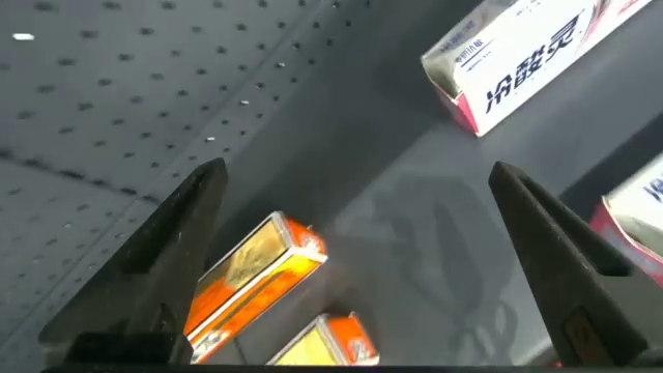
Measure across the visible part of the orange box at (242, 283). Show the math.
True span ~ 5.5 cm
Opposite edges: (222, 259), (264, 310)
Span in pixels = sqrt((264 - 222)**2 + (310 - 259)**2) = 66 px
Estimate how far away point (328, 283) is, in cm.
26.5
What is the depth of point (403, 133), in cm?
27.7
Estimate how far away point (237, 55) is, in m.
0.29
